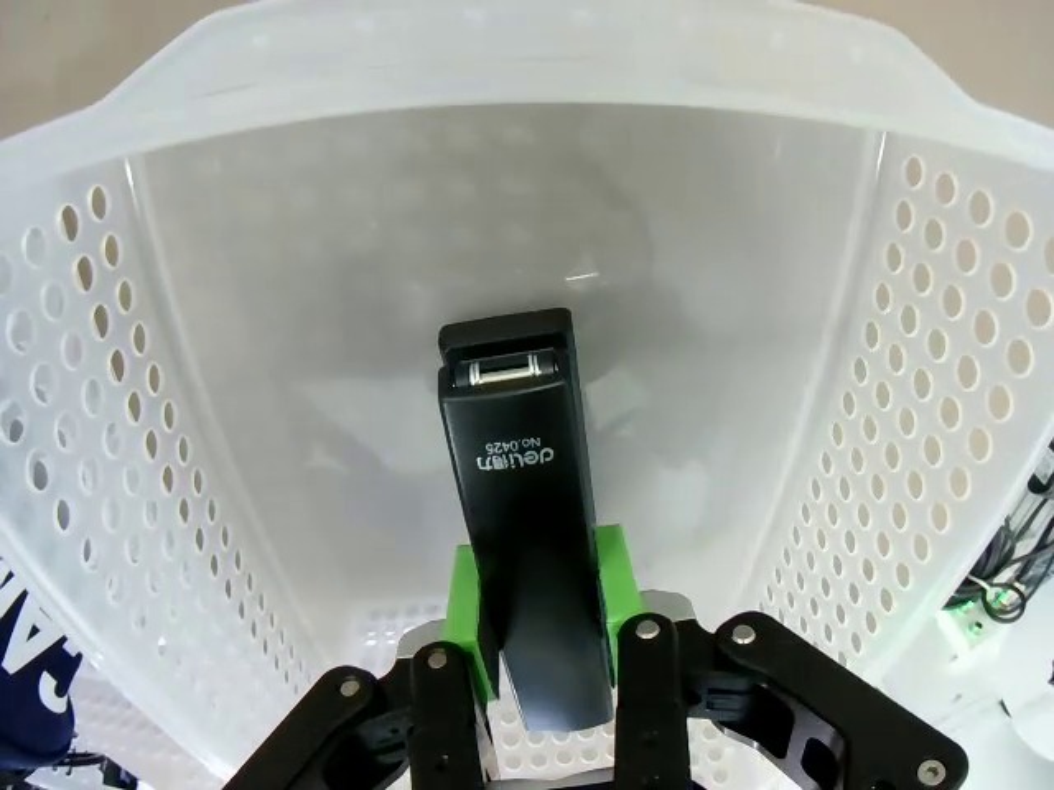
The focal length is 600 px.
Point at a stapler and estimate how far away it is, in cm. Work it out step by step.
Pixel: (524, 527)
Edges: (469, 531), (593, 515)
Size in the image = sqrt((593 - 469)^2 + (531 - 515)^2) = 125 px
Physical size: about 2.7 cm
Distance from the camera = focal length * physical size / size in the image = 600 * 2.7 / 125 = 13.0 cm
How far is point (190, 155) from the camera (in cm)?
11.1
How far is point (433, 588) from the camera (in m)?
0.210
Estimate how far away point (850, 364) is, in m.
0.158
